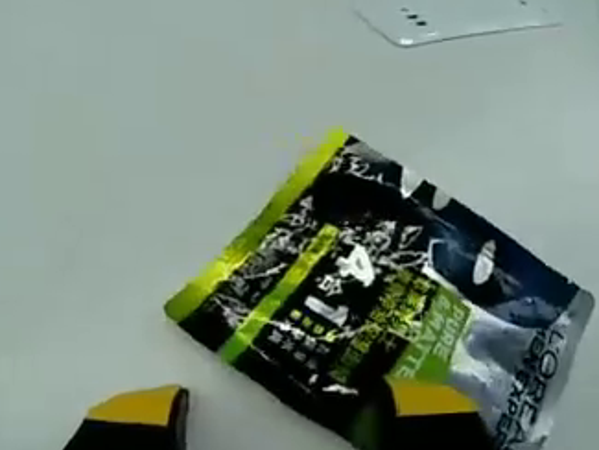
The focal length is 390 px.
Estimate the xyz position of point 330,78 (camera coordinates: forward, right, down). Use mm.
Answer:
(219, 20, -86)

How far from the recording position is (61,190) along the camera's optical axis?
0.160m

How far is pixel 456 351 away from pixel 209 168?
0.132 m

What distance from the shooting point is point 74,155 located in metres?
0.171

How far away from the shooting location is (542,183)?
0.202 metres

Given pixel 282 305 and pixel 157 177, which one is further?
pixel 157 177

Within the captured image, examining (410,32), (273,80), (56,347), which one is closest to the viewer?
(56,347)

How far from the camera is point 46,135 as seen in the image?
0.175m

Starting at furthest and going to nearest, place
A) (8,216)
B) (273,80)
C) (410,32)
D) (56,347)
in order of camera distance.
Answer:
(410,32) > (273,80) > (8,216) > (56,347)

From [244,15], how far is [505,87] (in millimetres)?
197

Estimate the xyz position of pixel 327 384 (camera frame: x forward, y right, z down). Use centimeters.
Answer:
(11.8, 1.0, 5.1)

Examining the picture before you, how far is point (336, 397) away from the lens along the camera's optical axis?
0.116 meters

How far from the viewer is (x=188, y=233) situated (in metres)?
0.159

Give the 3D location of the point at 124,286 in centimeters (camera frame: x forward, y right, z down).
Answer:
(14.3, -6.9, 2.5)

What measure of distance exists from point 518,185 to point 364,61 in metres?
0.122

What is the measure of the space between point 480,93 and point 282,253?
7.34 inches

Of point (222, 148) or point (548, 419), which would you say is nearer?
point (548, 419)

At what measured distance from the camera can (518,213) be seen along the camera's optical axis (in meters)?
0.188

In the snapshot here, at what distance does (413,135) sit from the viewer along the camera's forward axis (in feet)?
0.669

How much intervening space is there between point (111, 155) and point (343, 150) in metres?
0.112

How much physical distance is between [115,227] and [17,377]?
3.08 inches

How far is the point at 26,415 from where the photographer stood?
110mm

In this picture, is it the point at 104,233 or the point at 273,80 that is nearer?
the point at 104,233
